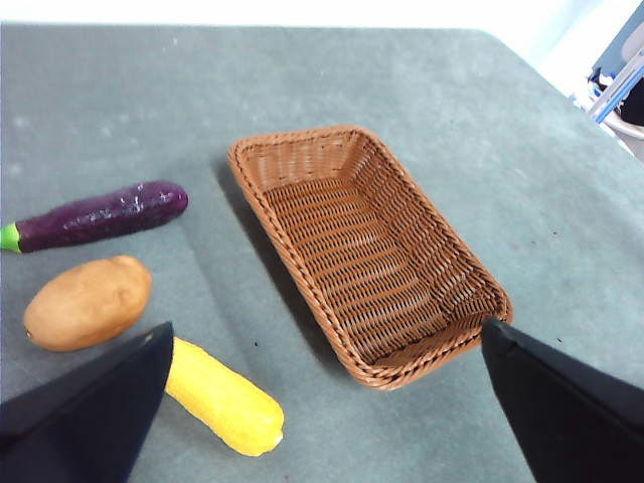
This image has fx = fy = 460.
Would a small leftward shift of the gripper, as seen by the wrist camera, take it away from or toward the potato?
Toward.
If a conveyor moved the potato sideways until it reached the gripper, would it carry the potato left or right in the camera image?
Right.
